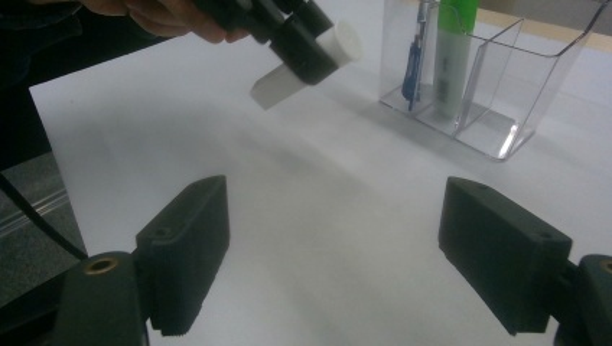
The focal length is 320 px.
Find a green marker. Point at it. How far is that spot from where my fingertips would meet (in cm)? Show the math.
Where the fingertips would meet: pixel (330, 191), depth ≈ 11.2 cm
Green marker: pixel (455, 51), depth ≈ 21.6 cm
Ahead = object depth - fingertip depth = 21.6 - 11.2 = 10.4 cm
Right of the fingertips ≈ 9.5 cm
Down from the fingertips ≈ -9.1 cm
Straight-line distance = √(ahead² + right² + down²) = √(10.4² + 9.5² + (-9.1)²) = 16.8 cm
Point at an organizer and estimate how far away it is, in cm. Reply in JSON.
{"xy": [482, 105], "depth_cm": 22.2}
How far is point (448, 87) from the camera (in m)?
0.24
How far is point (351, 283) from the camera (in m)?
0.19
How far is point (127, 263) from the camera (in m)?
0.06
